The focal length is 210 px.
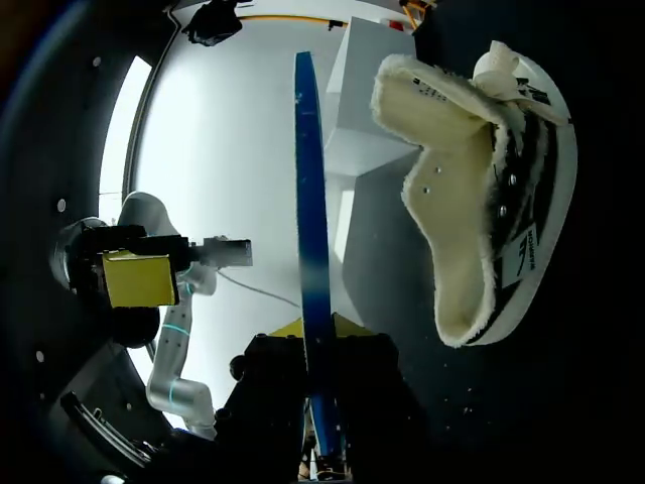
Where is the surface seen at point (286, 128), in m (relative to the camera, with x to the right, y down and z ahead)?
(-0.258, -0.803, 1.389)

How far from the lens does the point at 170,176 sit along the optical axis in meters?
1.359

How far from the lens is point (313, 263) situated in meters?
0.075

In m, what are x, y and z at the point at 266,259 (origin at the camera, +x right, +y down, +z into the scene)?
(-0.421, 0.157, 1.570)

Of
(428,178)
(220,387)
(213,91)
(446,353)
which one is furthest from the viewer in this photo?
(220,387)

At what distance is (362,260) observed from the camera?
0.533 meters

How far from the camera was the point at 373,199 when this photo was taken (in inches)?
19.65

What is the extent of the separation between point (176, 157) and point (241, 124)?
0.603 m

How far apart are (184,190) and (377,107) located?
1725 mm

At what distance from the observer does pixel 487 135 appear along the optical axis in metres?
0.111

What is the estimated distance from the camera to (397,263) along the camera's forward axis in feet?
1.144

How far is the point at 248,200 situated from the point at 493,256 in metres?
1.551

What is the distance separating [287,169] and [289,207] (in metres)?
0.272

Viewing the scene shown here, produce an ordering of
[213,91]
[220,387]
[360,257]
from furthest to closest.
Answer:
1. [220,387]
2. [213,91]
3. [360,257]

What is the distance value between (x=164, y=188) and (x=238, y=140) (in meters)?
0.745

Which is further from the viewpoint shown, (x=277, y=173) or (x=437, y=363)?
(x=277, y=173)

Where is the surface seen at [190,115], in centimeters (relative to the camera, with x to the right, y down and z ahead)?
(-106.8, -100.4, 127.3)

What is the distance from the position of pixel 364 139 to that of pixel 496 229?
28.3 centimetres

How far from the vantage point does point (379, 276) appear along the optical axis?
0.418 m

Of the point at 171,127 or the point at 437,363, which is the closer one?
the point at 437,363

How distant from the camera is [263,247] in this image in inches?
61.04

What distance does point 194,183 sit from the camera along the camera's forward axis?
1396mm

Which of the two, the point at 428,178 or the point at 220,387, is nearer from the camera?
the point at 428,178
